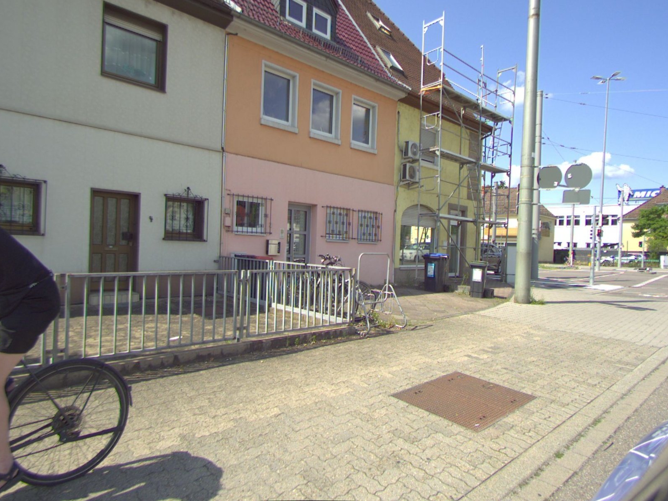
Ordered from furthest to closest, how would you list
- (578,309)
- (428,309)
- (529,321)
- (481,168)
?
(481,168)
(578,309)
(428,309)
(529,321)

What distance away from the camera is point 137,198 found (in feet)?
26.8

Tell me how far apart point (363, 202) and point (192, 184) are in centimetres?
553

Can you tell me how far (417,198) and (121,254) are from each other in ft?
32.3

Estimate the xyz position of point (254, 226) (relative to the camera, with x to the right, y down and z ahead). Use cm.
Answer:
(-199, -56, 1021)

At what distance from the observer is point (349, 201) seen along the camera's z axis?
12325mm

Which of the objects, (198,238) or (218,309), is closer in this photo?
(218,309)

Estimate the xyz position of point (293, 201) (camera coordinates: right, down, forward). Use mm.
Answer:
(-1112, -1277, 11242)

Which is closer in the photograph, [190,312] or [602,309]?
[190,312]

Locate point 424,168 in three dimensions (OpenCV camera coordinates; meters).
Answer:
(3.22, -2.82, 15.00)

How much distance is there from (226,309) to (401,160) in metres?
8.66

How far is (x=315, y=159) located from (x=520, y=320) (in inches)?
253

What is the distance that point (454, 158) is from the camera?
14.8 meters

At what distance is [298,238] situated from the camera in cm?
1196

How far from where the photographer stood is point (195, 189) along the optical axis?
8932 mm

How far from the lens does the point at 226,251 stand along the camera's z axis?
9.54m

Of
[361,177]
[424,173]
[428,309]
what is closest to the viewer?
[428,309]

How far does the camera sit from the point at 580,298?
1186 cm

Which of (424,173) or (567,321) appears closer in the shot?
(567,321)

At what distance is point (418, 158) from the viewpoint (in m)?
14.1

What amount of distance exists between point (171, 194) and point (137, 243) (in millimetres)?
1194

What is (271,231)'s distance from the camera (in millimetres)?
10403

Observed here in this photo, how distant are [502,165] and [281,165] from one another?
9692 mm
